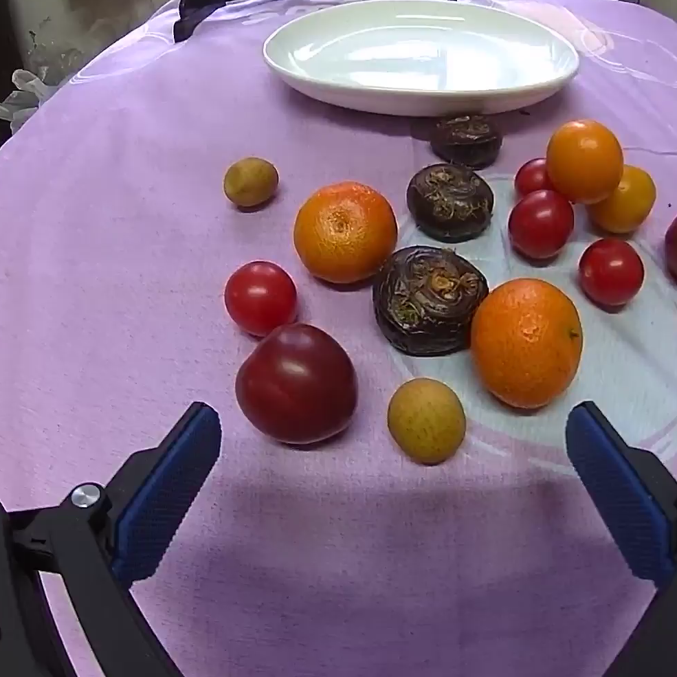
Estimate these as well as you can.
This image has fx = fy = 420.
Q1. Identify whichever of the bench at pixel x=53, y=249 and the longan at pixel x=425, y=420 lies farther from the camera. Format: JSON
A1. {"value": "bench"}

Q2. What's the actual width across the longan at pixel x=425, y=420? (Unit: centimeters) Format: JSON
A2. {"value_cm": 2.8}

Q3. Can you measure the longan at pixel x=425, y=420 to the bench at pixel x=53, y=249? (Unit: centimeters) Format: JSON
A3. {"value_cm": 23.6}

